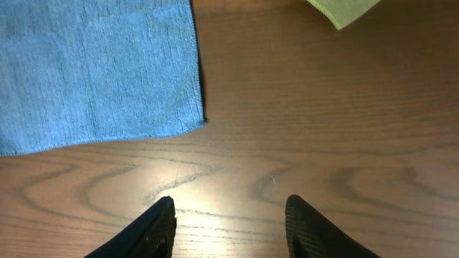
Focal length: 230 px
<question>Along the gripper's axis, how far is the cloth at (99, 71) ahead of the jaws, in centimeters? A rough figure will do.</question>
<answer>22 cm</answer>
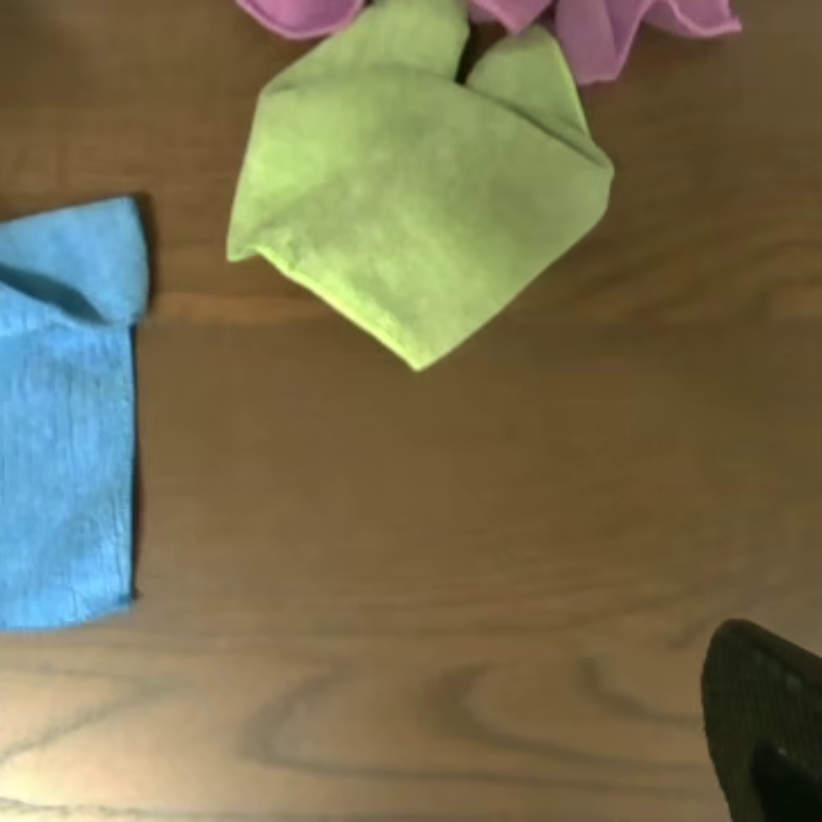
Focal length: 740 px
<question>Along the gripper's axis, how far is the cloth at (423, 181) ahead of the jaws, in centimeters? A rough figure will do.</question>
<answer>31 cm</answer>
